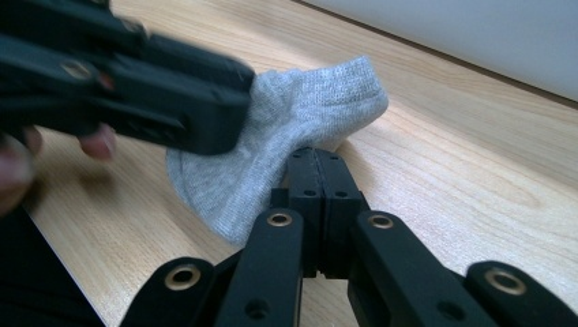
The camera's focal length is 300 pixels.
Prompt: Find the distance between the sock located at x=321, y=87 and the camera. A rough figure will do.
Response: 92 mm

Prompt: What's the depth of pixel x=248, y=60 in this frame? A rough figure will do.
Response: 196 mm

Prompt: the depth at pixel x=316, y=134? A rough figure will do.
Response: 94 mm

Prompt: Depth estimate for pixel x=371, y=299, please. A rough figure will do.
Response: 64 mm

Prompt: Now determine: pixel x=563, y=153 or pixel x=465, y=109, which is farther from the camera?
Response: pixel x=465, y=109

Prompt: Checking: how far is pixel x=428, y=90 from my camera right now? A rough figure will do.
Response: 156 mm

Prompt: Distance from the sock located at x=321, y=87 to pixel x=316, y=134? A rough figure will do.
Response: 14 mm

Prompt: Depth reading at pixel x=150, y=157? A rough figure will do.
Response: 159 mm

